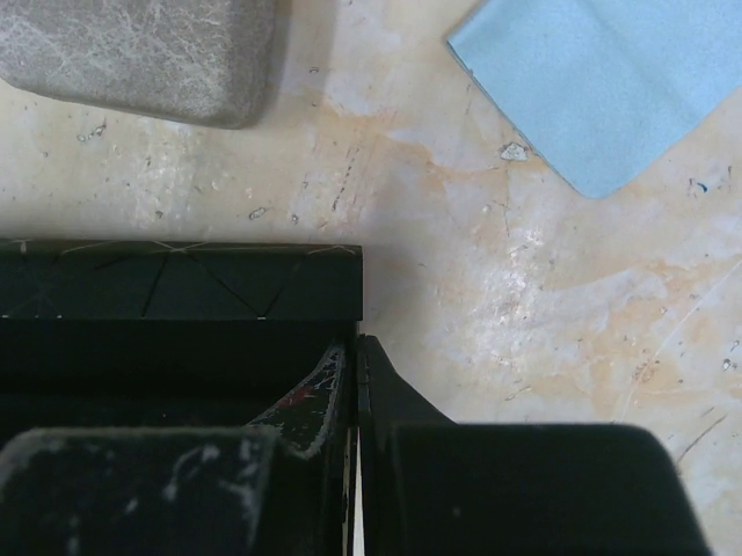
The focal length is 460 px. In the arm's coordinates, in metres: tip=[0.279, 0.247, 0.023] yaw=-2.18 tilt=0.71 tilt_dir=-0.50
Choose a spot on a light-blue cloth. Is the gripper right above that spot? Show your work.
Light-blue cloth: at (604, 81)
Going straight down, the gripper lands at: (362, 334)
Gap right in the picture ≈ 0.072 m
Gap up in the picture ≈ 0.082 m
Picture right, in the arm's axes = (cos(yaw), sin(yaw)) = (cos(-2.18), sin(-2.18)) = (-0.572, -0.820)
Picture up, in the arm's axes = (-sin(yaw), cos(yaw)) = (0.820, -0.572)
Move = gap right × picture right + gap up × picture up = 0.072 × (-0.572, -0.820) + 0.082 × (0.820, -0.572) = (0.026, -0.106) m
Target = tip + move = (0.279, 0.247) + (0.026, -0.106) = (0.305, 0.141) m
Length of the move = √(0.026² + (-0.106)²) = 0.109 m
Lined up (within 0.02 m)? 0.109 ≥ 0.02, so no
